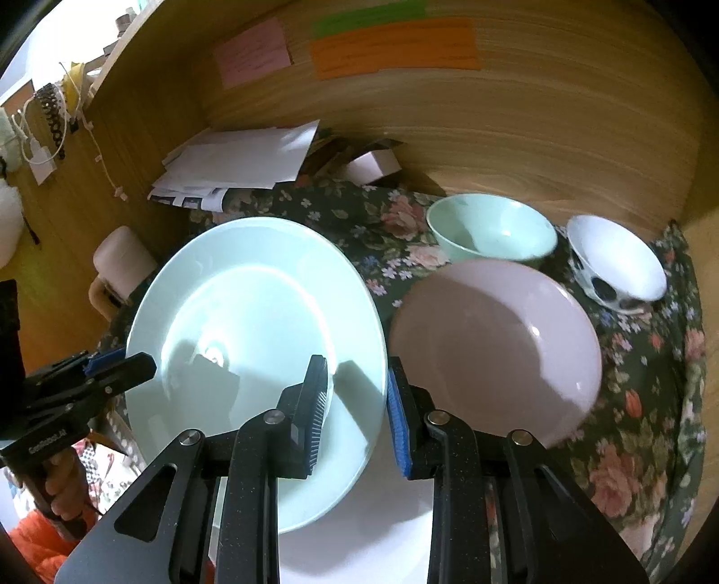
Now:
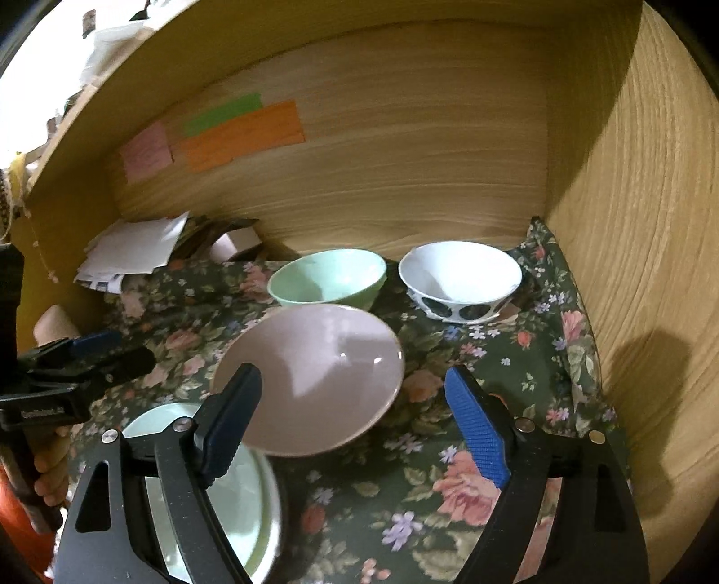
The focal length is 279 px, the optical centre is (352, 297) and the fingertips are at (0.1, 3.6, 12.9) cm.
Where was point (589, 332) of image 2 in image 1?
[705, 354]
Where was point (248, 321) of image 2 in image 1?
[390, 259]
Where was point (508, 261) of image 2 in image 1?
[655, 260]
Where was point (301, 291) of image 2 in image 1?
[455, 234]
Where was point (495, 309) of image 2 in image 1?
[642, 305]
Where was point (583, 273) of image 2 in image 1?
[710, 297]
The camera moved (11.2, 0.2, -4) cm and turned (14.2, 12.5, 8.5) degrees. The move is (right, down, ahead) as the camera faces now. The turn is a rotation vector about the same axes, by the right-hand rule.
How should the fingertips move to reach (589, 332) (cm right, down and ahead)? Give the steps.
Same point in image 1: (705, 354)
Lens distortion: too large to triangulate
Estimated depth ≈ 18.5 cm
Right of the camera ≈ 21.9 cm
Down from the camera ≈ 3.2 cm
From the fingertips = (right, down, depth) − fingertips = (21.9, 3.2, 18.5) − (0.1, 3.6, 12.9) = (21.8, -0.4, 5.6) cm
Between the fingers? no
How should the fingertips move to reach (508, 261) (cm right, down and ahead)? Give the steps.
Same point in image 1: (655, 260)
Lens distortion: too large to triangulate
Estimated depth ≈ 29.8 cm
Right of the camera ≈ 19.1 cm
Down from the camera ≈ -4.4 cm
From the fingertips = (right, down, depth) − fingertips = (19.1, -4.4, 29.8) − (0.1, 3.6, 12.9) = (19.0, -8.0, 16.9) cm
Between the fingers? no
